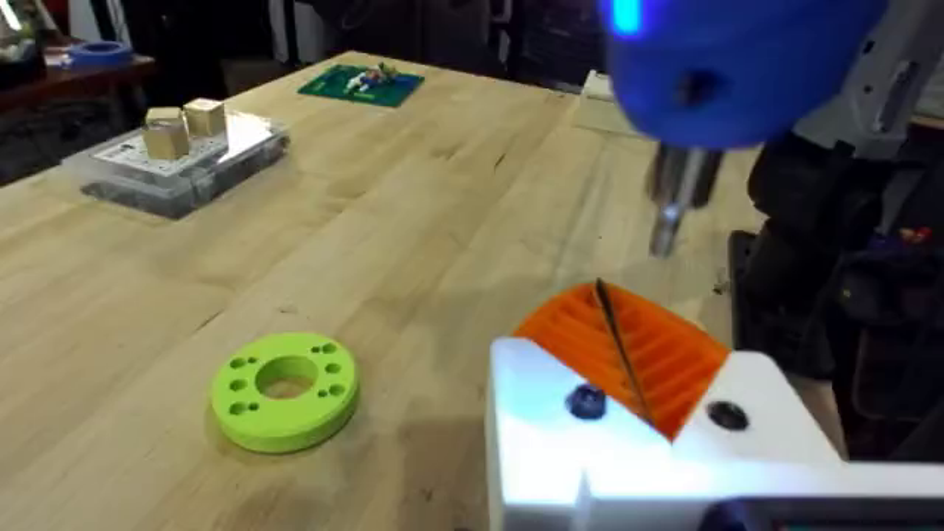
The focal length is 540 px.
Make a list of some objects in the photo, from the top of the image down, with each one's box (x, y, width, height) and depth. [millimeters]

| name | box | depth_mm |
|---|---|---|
| green board | [298, 65, 125, 43] | 870 |
| small wooden cube | [184, 99, 43, 38] | 579 |
| clear plastic case | [62, 112, 227, 106] | 520 |
| small wooden cube | [143, 121, 47, 40] | 529 |
| lime green plastic ring | [211, 333, 147, 120] | 311 |

